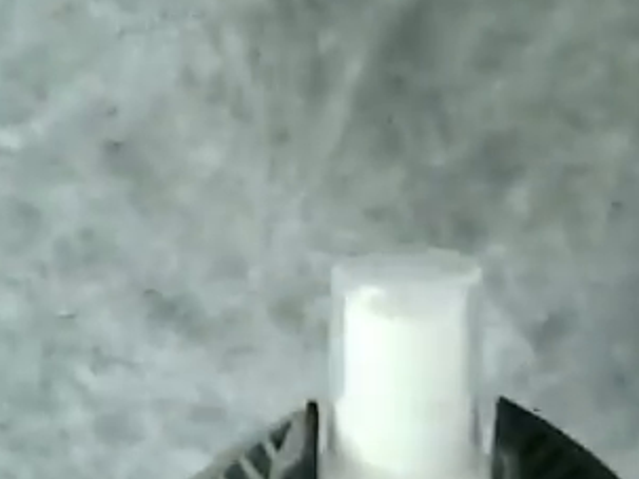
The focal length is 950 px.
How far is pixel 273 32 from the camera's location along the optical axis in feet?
0.48

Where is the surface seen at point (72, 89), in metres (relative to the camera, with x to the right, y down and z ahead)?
(-0.037, -0.022, 0.153)

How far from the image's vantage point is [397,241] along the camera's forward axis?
15.3cm

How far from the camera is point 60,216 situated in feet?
0.52

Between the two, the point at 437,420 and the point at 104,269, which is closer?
the point at 437,420

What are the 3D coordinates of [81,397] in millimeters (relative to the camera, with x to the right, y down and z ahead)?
(-41, 27, 169)

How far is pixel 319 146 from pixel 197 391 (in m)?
0.05

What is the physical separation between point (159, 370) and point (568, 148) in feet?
0.26

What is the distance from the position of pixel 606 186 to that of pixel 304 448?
6.4 centimetres

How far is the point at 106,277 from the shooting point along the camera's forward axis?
162 millimetres

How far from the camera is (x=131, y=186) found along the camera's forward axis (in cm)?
15.6

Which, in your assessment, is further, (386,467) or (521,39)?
(521,39)

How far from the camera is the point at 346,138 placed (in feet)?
0.49

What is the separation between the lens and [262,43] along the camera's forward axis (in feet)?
0.48

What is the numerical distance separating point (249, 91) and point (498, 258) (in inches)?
1.82

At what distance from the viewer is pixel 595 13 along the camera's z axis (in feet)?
0.46

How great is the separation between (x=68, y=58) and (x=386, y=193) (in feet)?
0.17

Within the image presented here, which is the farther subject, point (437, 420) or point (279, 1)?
point (279, 1)

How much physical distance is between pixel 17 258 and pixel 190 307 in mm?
28

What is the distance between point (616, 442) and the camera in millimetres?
158

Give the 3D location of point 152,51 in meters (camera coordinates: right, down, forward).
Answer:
(-0.024, -0.027, 0.149)
